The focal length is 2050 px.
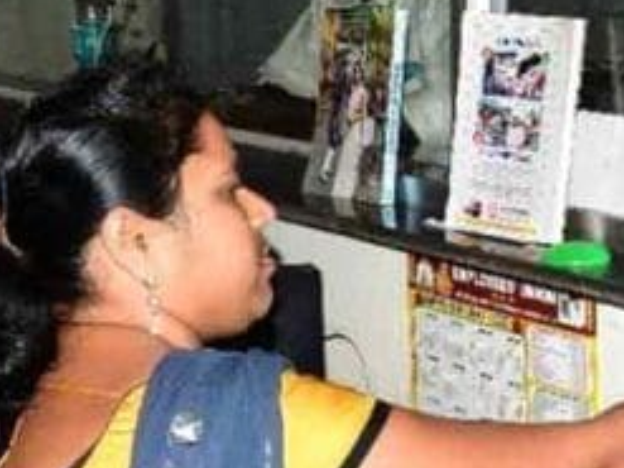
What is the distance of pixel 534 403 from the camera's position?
7.58 ft

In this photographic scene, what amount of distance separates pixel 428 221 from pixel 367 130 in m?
0.18

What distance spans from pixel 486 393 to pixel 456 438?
0.78m

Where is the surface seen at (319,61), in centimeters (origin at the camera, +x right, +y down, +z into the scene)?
(1, -24, 285)

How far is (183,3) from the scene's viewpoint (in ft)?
13.9

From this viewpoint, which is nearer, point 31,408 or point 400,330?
point 31,408

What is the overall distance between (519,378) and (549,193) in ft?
0.70

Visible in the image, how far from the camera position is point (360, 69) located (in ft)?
8.72

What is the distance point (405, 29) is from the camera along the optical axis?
2.58m

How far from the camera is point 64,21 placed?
423 centimetres

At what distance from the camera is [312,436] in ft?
5.10

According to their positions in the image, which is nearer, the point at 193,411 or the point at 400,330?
the point at 193,411

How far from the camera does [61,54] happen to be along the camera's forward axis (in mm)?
4129

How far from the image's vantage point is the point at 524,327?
2312 millimetres

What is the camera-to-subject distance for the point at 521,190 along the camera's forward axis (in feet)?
7.75

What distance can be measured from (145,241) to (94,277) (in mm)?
51

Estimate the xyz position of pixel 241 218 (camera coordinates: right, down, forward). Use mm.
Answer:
(-59, -13, 1761)

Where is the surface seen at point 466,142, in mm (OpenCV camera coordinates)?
(183, -109, 2449)

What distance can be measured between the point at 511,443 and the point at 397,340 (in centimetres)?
93

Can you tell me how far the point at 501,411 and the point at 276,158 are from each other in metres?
0.77
